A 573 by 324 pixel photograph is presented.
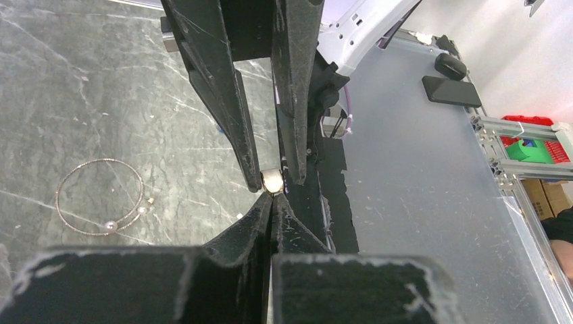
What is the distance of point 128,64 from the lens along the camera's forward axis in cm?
50.2

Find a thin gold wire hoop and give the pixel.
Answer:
[101,196]

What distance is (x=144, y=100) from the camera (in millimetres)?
480

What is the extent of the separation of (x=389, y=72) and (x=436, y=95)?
0.417 feet

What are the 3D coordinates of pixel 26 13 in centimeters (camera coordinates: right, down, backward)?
(-43.7, -25.4, -48.7)

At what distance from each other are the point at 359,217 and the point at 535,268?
0.39 m

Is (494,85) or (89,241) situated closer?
(89,241)

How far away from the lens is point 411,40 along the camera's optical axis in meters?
0.80

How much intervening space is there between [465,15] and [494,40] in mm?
188

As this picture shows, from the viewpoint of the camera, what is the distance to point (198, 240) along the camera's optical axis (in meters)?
0.41

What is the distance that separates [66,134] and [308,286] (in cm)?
50.6

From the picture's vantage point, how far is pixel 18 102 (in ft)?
1.38

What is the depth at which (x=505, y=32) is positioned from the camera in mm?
964

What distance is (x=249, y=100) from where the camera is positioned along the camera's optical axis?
54.4cm

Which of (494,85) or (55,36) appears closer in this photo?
(55,36)

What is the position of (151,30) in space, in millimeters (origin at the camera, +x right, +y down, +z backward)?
(-256, -253, -549)

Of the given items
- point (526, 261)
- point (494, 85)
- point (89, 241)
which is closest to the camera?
point (89, 241)

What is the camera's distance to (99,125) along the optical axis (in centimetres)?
43.9
